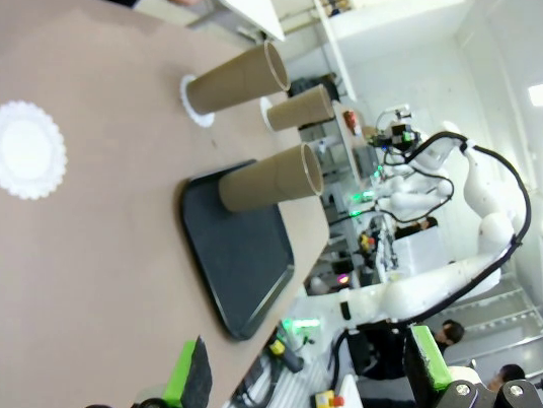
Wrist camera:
### For my lab report, what is the width of the cup located at <288, 176>?
7.3 cm

### Please, the length of the cup located at <288, 176>?
17.1 cm

### Could you estimate how far the black tray is from the camera?
63.5 cm

